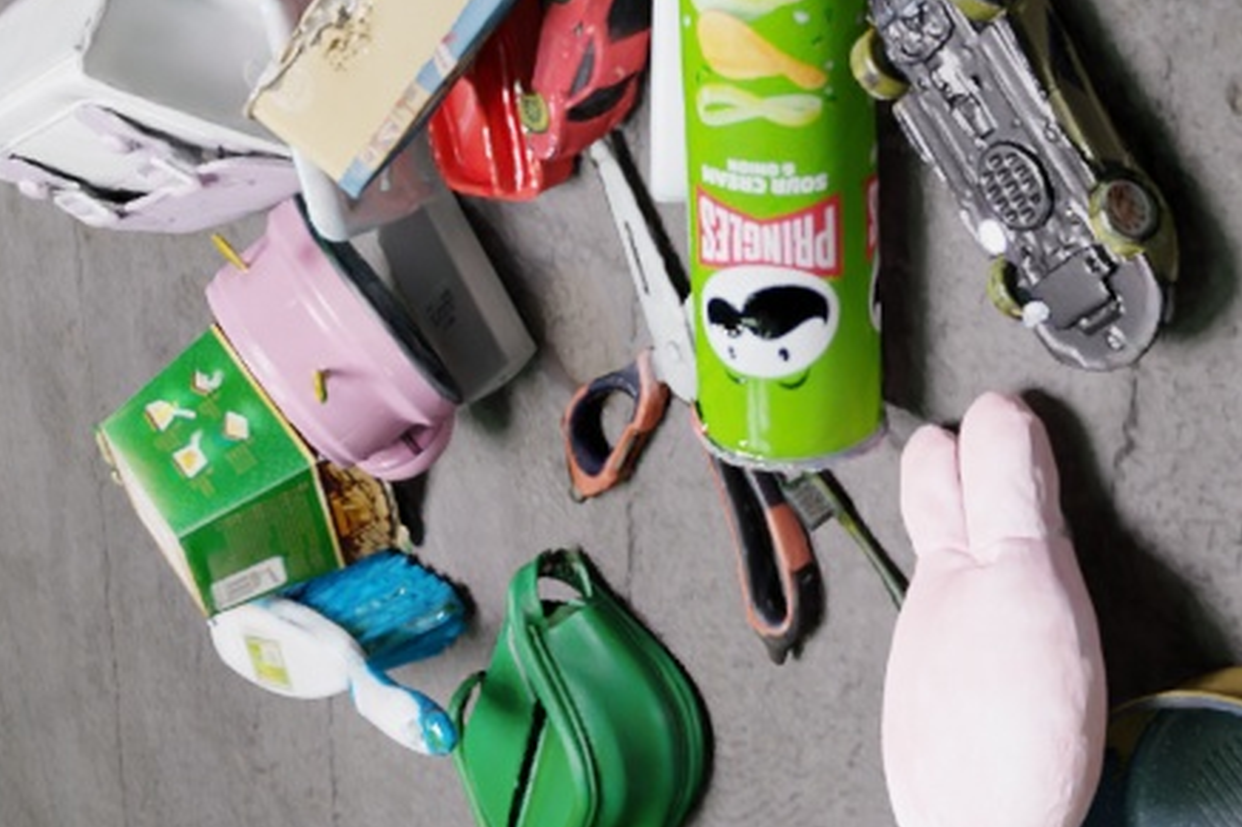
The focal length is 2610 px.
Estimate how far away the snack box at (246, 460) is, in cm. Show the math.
Edge pixels: (206, 331), (404, 547)
True size ≈ 14.0 cm
Apparent size = √((404 - 206)² + (547 - 331)²) = 293 px
Distance = focal length × true size / apparent size = 2610 × 14.0 / 293 = 124.7 cm
